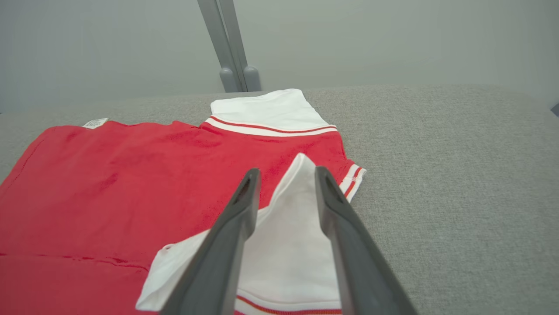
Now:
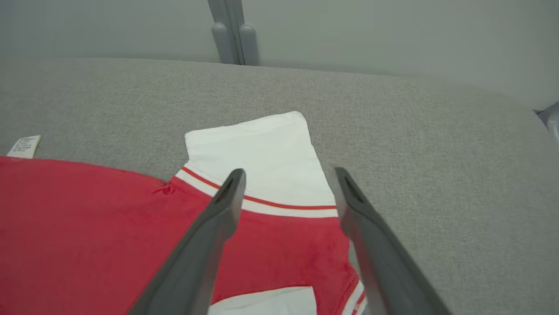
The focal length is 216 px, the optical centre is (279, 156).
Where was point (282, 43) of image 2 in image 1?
[283, 79]
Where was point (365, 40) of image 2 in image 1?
[358, 66]
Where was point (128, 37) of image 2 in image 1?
[148, 90]
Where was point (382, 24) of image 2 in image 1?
[370, 49]
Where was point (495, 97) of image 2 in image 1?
[488, 88]
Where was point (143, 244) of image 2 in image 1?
[154, 242]
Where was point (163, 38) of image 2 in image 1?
[178, 87]
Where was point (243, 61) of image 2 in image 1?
hidden
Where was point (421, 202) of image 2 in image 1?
[431, 184]
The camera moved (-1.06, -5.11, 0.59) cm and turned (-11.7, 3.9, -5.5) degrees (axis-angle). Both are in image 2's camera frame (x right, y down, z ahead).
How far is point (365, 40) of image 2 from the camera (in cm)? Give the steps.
Same point in image 1: (358, 66)
Lens distortion: small
Corrected for the turn = (358, 66) rotated by (11.7, -3.9, 5.5) degrees = (361, 20)
Disparity in y = 20 - 40 = -20 px
Pixels from centre = 20 - 156 = -136 px
Depth = (focal length · move down - pixels from centre · move ahead) / disparity = (216 · (-5.11) - (-136) · 0.59) / (-20) = (-1103.76 - (-80.24)) / (-20) = -1023.52 / (-20) = 51.2 cm
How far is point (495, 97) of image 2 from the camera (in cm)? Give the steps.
Same point in image 1: (488, 88)
Lens distortion: too large to triangulate
Depth ≈ 30.7 cm
